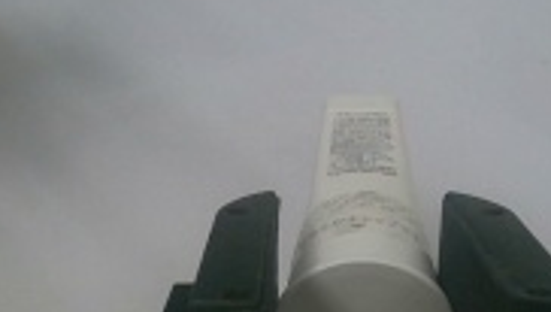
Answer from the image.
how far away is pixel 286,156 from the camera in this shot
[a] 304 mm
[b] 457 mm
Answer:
a
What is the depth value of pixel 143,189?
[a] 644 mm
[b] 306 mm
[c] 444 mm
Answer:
b
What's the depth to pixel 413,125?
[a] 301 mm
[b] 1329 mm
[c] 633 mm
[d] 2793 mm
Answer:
a
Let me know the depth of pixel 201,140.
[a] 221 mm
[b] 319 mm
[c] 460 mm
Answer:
b
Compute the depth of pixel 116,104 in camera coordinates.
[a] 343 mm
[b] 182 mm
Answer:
a
